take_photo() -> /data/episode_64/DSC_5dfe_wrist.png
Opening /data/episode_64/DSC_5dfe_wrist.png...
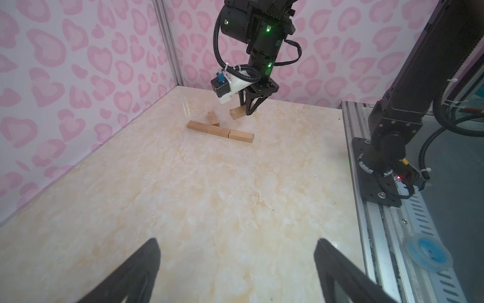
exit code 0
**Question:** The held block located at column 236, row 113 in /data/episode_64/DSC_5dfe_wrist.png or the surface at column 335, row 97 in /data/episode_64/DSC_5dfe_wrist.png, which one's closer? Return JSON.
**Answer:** {"answer": "held block located at column 236, row 113 in /data/episode_64/DSC_5dfe_wrist.png"}

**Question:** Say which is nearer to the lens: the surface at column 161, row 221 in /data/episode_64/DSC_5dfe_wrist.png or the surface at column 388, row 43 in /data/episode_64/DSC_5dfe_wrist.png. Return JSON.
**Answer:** {"answer": "surface at column 161, row 221 in /data/episode_64/DSC_5dfe_wrist.png"}

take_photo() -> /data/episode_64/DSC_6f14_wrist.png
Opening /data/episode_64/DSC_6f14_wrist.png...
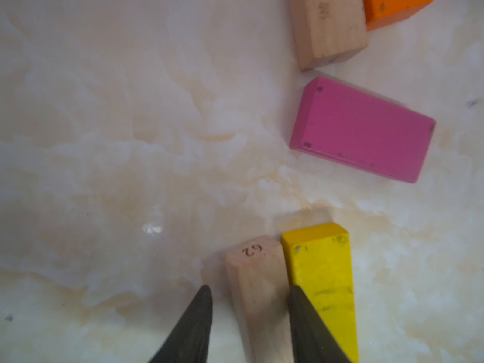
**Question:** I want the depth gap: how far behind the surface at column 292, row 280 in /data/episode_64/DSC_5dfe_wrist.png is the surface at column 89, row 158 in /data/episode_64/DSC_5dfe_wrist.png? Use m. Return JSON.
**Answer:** {"answer_m": 0.210}

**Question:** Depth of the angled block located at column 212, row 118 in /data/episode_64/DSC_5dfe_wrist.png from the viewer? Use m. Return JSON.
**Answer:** {"answer_m": 0.583}

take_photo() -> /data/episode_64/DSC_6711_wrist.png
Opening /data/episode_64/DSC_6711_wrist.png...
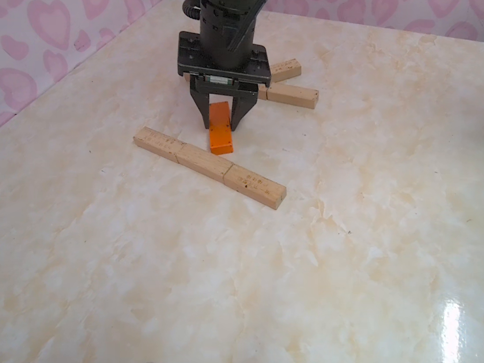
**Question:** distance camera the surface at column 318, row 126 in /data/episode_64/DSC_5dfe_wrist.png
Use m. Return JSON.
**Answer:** {"answer_m": 0.555}

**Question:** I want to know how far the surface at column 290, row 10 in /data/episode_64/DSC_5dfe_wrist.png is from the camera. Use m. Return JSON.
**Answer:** {"answer_m": 0.310}

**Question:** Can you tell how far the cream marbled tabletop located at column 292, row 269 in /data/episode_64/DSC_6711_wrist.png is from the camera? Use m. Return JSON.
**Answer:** {"answer_m": 0.296}

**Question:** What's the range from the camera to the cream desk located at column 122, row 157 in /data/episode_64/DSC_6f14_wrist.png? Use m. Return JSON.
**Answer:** {"answer_m": 0.094}

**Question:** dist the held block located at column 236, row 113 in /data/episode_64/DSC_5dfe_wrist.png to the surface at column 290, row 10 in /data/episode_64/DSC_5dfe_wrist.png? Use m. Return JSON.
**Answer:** {"answer_m": 0.236}

